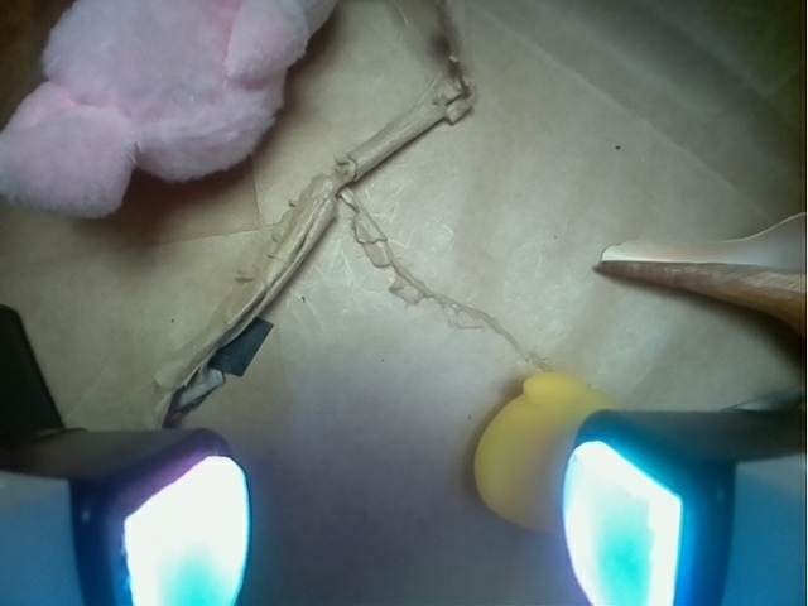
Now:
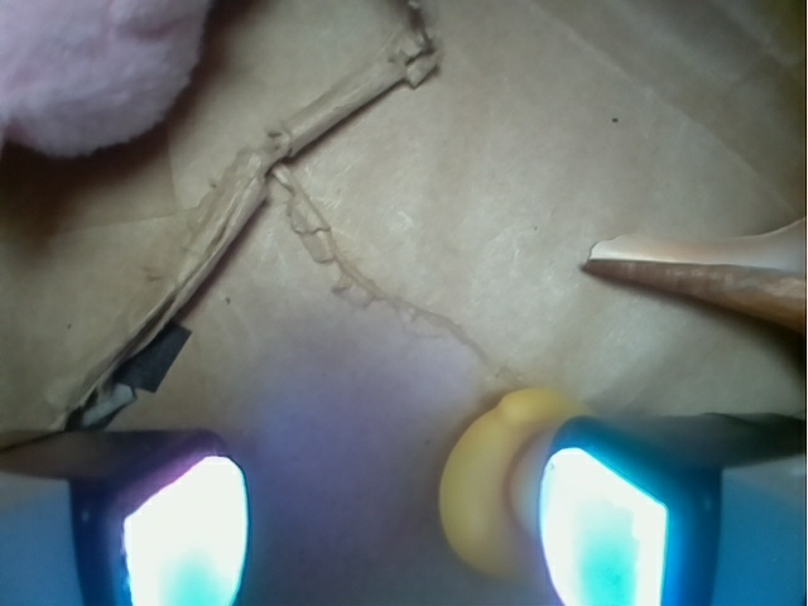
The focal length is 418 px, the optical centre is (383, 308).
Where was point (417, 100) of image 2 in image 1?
[455, 134]
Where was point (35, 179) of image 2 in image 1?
[137, 199]
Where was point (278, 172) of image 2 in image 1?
[344, 193]
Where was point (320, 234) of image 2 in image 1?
[379, 243]
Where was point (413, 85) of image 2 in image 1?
[452, 122]
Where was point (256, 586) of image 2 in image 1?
[326, 543]
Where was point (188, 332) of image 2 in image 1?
[271, 325]
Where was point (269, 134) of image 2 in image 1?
[338, 163]
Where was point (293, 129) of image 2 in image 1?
[358, 159]
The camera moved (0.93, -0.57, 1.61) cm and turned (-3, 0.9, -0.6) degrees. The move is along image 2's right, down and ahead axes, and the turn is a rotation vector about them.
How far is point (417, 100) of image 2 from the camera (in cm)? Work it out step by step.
Match in image 1: (455, 134)
Lens distortion: small
Corrected for the turn = (455, 134) rotated by (3, -0.9, 0.6) degrees = (452, 109)
Disparity in x = 452 - 417 = 35 px
Pixels from centre = 452 - 383 = 69 px
Depth = (focal length · move right - pixels from centre · move ahead) / disparity = (418 · 0.93 - 69 · 1.61) / 35 = (388.74 - 111.09) / 35 = 277.65 / 35 = 7.9 cm
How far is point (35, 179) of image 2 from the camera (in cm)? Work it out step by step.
Match in image 1: (137, 199)
Lens distortion: too large to triangulate
Depth ≈ 7.4 cm
